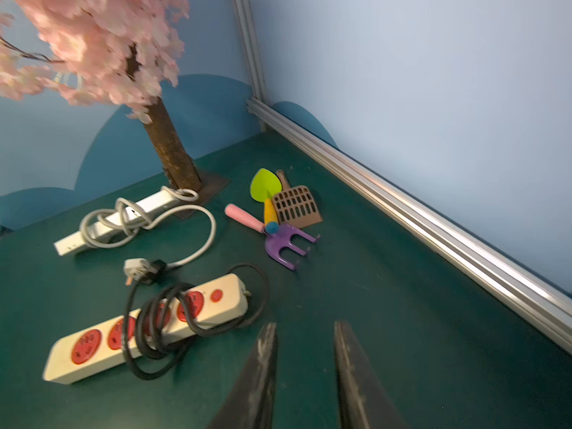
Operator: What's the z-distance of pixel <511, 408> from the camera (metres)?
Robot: 0.254m
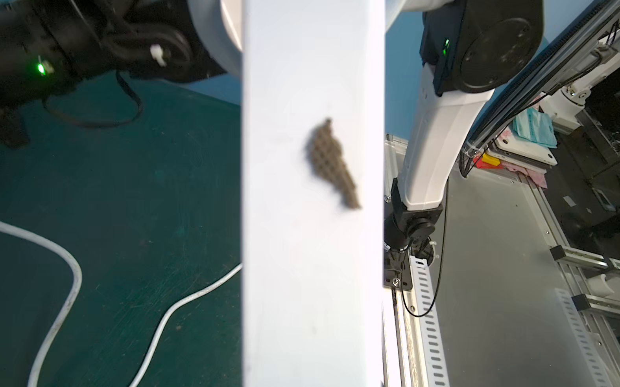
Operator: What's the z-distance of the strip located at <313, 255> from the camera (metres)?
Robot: 0.054m
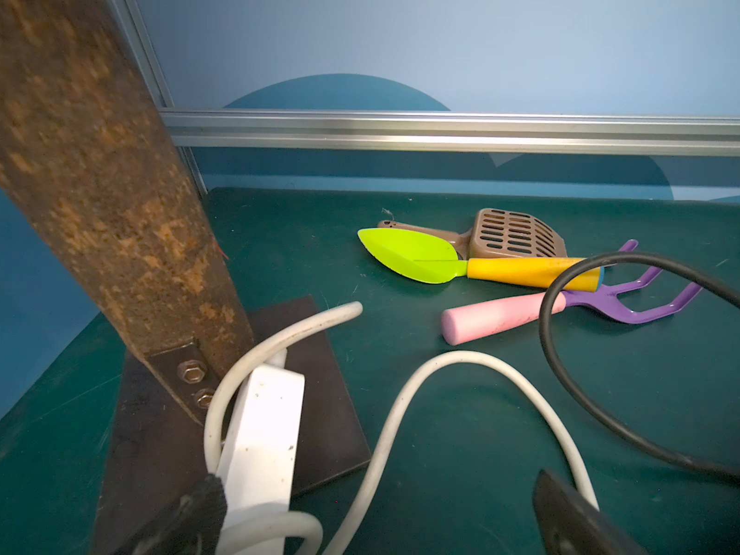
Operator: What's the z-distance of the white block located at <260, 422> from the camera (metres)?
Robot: 0.114m
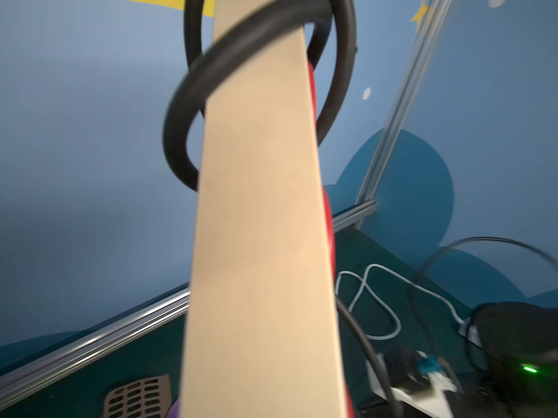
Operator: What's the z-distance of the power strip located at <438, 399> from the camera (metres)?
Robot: 0.198m
